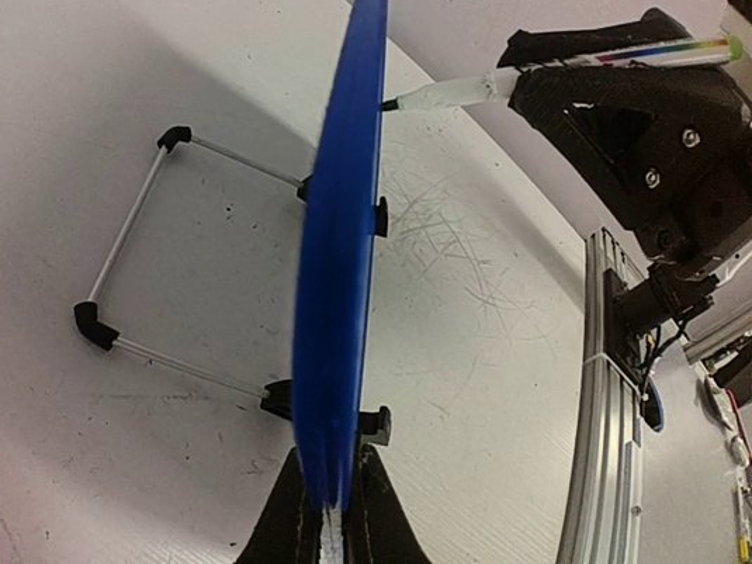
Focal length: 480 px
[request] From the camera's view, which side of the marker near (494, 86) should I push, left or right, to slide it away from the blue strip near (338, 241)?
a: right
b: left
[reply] b
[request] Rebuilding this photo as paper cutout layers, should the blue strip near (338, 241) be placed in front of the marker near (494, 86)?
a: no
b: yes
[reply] b
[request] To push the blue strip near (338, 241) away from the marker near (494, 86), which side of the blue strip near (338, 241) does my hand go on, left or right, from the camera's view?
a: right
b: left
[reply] a
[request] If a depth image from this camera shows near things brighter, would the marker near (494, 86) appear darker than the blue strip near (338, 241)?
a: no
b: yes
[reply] b
